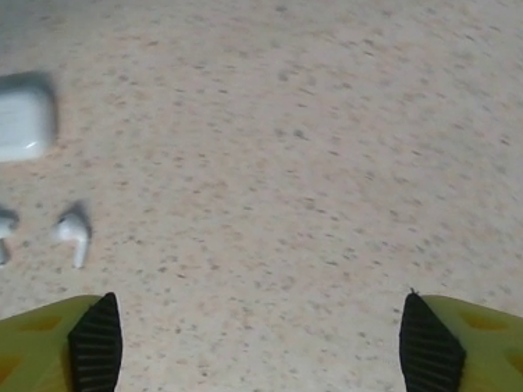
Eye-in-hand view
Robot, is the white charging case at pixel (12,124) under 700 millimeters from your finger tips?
yes

